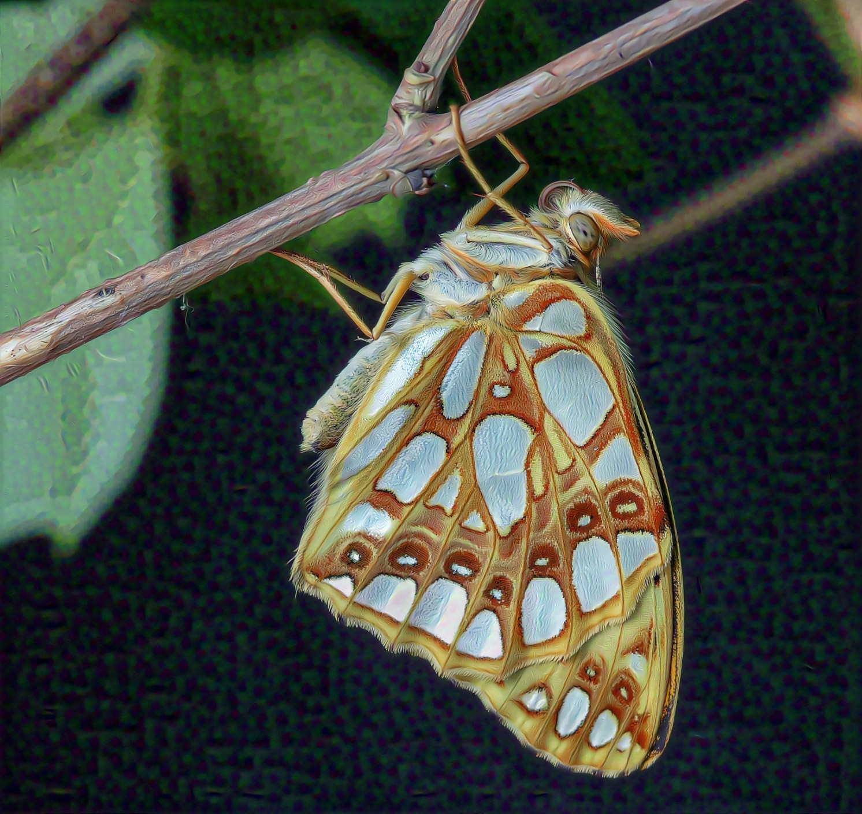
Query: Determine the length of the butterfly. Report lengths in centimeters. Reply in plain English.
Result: I'd say 2.8 centimeters.
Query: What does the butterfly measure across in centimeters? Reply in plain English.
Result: 1.5 centimeters or so.
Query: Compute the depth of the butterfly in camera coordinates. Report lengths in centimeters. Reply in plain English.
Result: About 3.4 centimeters from the camera.
